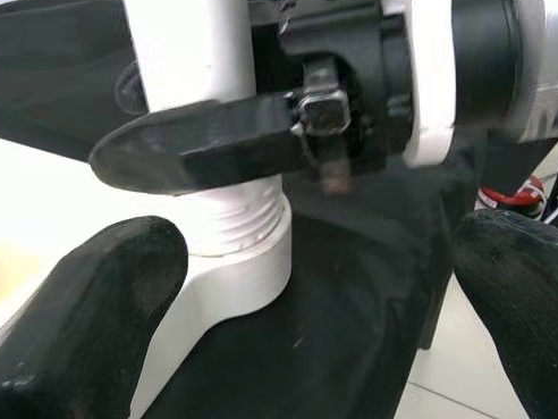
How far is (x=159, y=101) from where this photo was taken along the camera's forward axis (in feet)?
0.49

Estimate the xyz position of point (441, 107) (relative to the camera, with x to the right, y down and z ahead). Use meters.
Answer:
(0.043, -0.027, 0.123)

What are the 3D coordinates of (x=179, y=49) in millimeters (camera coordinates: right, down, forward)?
(-30, -49, 140)

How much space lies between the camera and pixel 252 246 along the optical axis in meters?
0.20

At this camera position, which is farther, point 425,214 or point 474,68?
point 425,214

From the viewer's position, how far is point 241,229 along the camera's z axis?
0.621 feet

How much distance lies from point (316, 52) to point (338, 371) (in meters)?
0.13

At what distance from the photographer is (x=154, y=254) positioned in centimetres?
8.7

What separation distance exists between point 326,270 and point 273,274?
0.110 ft

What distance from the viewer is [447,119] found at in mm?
125

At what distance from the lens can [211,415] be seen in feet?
0.58

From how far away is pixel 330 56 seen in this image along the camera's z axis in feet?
0.39

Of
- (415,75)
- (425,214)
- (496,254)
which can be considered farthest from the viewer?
(425,214)

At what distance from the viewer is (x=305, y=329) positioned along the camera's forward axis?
205 mm

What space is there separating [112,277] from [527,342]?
0.220ft

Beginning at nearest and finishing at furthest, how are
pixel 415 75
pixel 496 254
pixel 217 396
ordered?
pixel 496 254
pixel 415 75
pixel 217 396

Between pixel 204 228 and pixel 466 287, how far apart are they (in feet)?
0.38

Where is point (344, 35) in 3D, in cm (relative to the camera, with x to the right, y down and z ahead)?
(1.6, -4.4, 11.6)

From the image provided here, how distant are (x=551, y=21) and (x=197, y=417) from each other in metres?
0.17

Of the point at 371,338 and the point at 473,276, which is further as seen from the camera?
the point at 371,338

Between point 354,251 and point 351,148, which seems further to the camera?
point 354,251

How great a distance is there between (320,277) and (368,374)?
0.180 ft

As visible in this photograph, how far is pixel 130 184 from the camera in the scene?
0.15 metres
